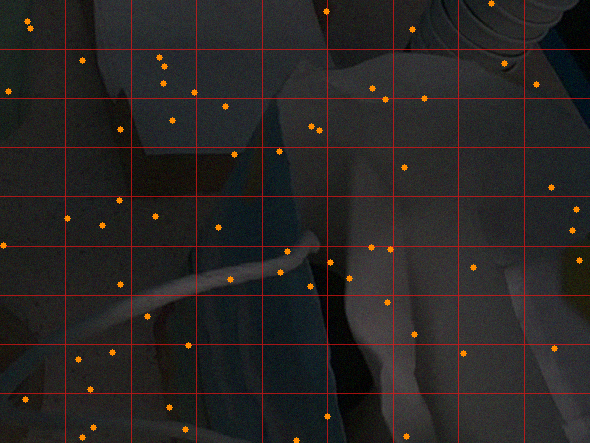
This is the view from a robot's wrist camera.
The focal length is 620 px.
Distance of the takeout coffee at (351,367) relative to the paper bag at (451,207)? 9.3 centimeters.
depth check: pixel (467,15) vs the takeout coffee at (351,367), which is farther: Pixel (467,15).
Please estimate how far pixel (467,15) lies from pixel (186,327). 31.1 centimeters.
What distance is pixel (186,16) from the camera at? 51.5 centimeters.
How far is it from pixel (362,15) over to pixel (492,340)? 48.8 centimeters.
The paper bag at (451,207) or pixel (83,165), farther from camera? Pixel (83,165).
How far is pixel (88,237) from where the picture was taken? 43.3 centimeters.
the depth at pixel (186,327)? 33.2 centimeters.
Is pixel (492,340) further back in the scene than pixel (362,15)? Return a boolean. False
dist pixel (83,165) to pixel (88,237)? 6.0 centimeters.
